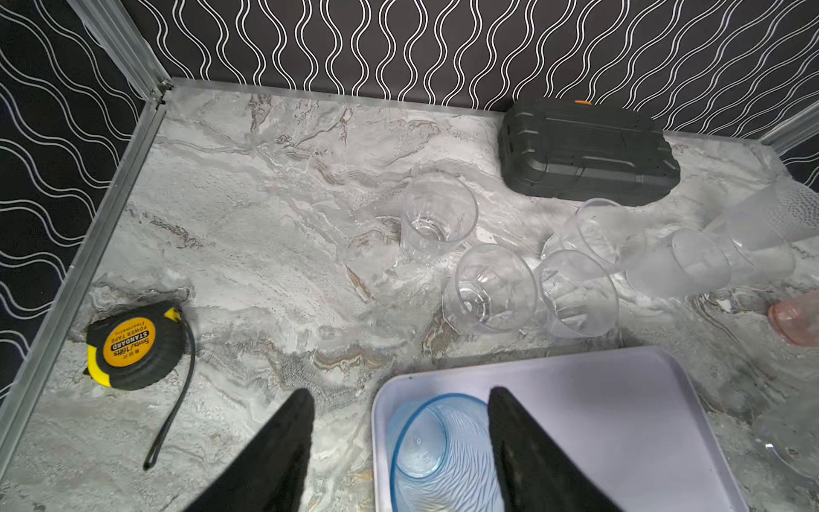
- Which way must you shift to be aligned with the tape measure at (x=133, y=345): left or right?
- left
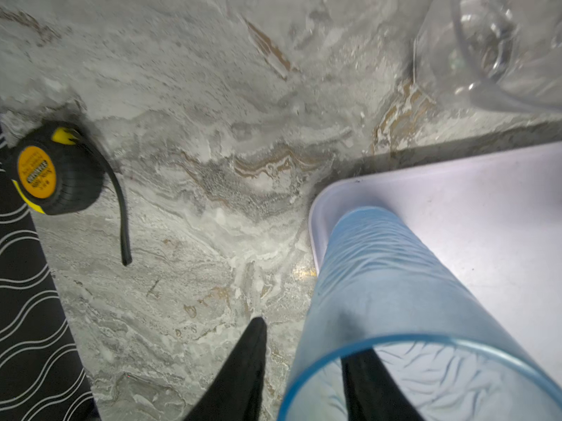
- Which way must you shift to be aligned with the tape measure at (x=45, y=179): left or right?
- left
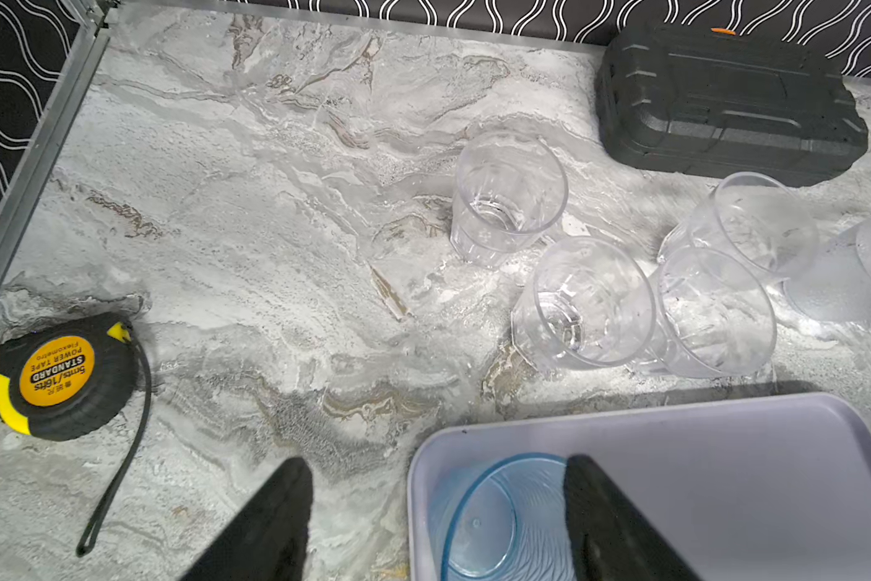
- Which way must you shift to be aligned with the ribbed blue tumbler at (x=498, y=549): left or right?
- right
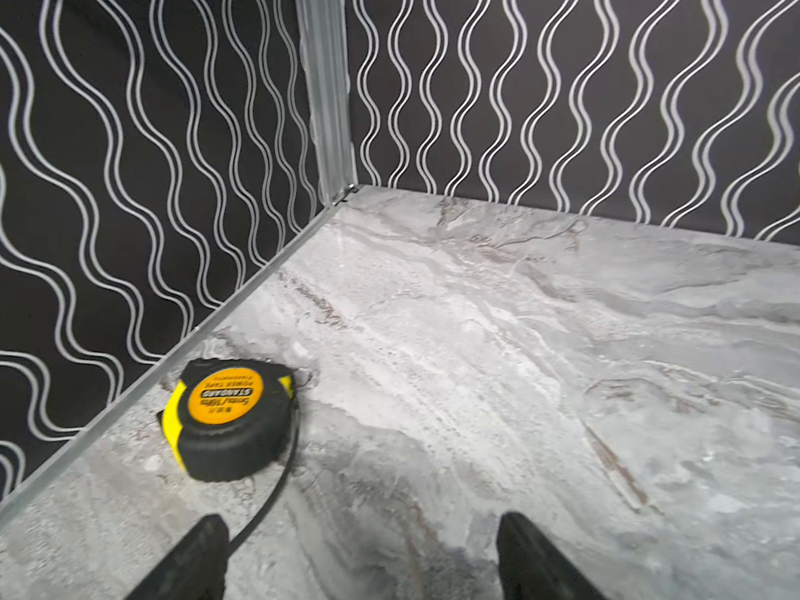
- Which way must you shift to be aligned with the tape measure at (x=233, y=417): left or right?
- left
